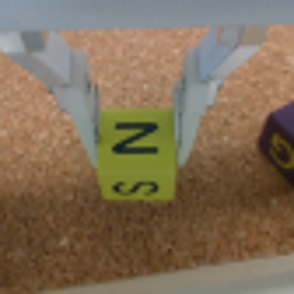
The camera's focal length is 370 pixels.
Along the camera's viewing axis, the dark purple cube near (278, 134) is 19.7 cm out.
